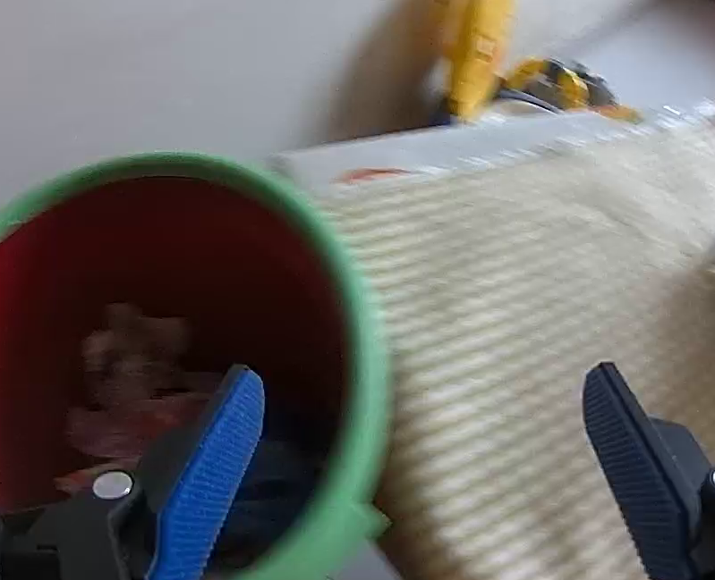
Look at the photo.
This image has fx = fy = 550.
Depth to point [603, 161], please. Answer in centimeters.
The camera is 36.8 cm from point [603, 161].
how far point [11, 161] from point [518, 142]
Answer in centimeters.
About 40.6 cm.
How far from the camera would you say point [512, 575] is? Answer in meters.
I'd say 0.206 m.
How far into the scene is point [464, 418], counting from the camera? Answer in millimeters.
I'd say 250 mm.
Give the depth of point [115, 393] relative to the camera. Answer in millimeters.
Its depth is about 331 mm.
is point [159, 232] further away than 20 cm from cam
Yes.
